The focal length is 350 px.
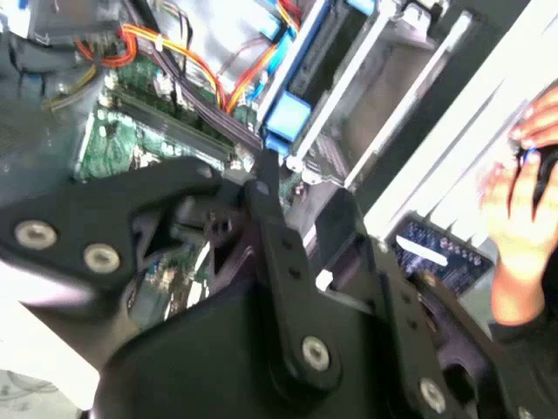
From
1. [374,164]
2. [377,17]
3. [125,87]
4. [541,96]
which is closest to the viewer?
[377,17]

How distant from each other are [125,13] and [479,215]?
18.86 inches

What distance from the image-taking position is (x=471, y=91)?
383mm

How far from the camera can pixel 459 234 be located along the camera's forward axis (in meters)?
0.476

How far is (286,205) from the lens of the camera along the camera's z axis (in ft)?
1.402

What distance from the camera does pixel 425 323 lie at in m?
0.088

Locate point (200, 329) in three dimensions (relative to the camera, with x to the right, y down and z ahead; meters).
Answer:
(-0.015, 0.023, 0.066)

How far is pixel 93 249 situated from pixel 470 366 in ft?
0.325

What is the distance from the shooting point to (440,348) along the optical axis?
10.2 centimetres

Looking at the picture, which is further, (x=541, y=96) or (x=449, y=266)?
(x=449, y=266)

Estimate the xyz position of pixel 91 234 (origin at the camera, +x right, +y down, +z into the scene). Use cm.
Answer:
(-3.8, 0.5, 7.0)

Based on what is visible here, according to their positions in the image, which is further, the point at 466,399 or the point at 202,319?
the point at 466,399

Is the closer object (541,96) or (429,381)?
(429,381)

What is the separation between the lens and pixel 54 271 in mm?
60

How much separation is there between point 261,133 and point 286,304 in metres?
0.194

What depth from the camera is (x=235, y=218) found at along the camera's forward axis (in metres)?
0.108

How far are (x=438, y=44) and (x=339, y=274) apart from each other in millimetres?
166

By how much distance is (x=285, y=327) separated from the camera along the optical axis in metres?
0.066

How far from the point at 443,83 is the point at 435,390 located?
194 mm

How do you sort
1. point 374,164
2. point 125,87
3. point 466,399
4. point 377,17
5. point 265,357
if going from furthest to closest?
1. point 125,87
2. point 374,164
3. point 377,17
4. point 466,399
5. point 265,357

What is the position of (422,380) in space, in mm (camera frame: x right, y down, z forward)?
(30, 36, 70)

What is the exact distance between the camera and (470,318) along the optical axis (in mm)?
106

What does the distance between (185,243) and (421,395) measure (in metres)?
0.070
